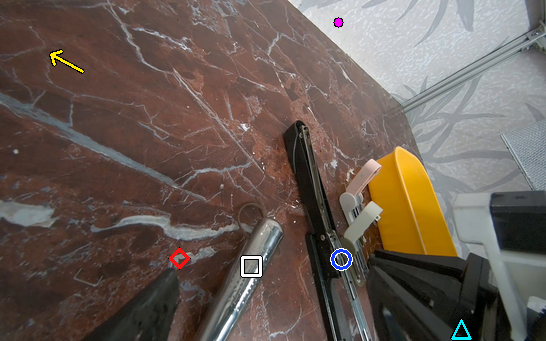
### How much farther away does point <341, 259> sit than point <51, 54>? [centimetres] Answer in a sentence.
Taking point <51, 54> as the reference, point <341, 259> is farther away by 7.6 cm.

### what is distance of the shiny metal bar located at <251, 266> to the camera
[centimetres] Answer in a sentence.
From where the picture was taken, the shiny metal bar located at <251, 266> is about 15.0 cm away.

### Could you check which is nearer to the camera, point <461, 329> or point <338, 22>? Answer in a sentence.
Checking point <461, 329> against point <338, 22>, the one with less depth is point <461, 329>.

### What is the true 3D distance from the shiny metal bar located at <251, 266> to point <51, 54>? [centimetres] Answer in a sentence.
The Euclidean distance from the shiny metal bar located at <251, 266> to point <51, 54> measures 21.3 cm.

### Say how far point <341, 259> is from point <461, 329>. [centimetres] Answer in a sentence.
Point <341, 259> and point <461, 329> sit about 10.1 cm from each other.

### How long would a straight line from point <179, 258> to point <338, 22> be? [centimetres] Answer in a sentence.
The distance from point <179, 258> to point <338, 22> is 62.5 cm.

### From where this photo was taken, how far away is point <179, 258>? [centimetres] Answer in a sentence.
From the viewpoint of this photo, point <179, 258> is 15.0 cm away.

